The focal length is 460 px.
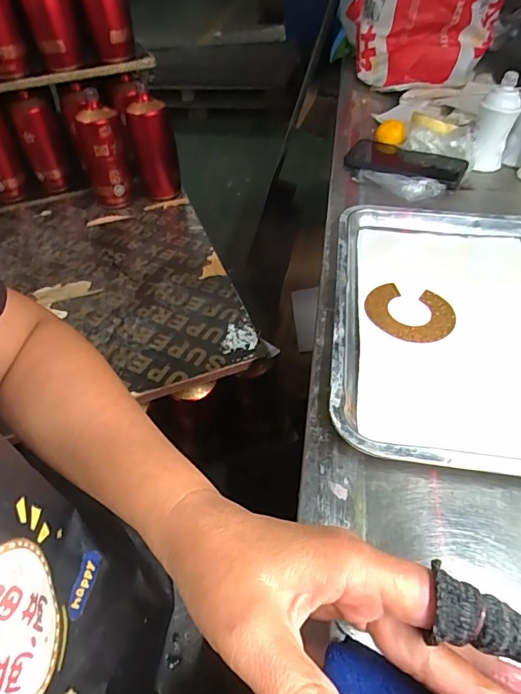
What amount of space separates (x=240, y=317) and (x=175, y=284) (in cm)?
14.1

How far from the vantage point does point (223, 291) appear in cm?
71.6

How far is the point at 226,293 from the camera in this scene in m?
0.71

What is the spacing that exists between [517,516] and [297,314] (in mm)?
965

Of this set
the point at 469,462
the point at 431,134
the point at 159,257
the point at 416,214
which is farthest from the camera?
the point at 159,257

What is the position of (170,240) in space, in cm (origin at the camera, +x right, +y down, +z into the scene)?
(-16.4, -19.4, 82.7)

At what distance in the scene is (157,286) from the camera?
726mm

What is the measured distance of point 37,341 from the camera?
321mm

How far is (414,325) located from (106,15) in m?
0.83

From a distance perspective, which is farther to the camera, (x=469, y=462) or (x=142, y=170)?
(x=142, y=170)

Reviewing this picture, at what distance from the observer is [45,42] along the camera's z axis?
826mm

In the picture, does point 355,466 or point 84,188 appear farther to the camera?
point 84,188

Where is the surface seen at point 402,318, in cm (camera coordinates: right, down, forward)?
(13.6, -2.7, 44.4)

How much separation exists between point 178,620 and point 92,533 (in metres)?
0.13

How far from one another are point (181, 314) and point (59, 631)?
1.557 ft

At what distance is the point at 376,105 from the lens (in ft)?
3.01

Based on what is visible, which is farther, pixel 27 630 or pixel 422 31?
pixel 422 31

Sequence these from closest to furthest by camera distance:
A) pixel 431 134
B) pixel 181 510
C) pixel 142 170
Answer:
pixel 181 510, pixel 431 134, pixel 142 170

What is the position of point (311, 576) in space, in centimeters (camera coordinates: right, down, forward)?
(2.0, 9.2, 18.4)

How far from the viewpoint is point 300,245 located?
1.43 m

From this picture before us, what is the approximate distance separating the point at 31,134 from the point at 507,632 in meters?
1.08

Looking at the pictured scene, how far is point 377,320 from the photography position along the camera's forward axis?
1.424 ft

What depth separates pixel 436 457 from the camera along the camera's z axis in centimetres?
31.4
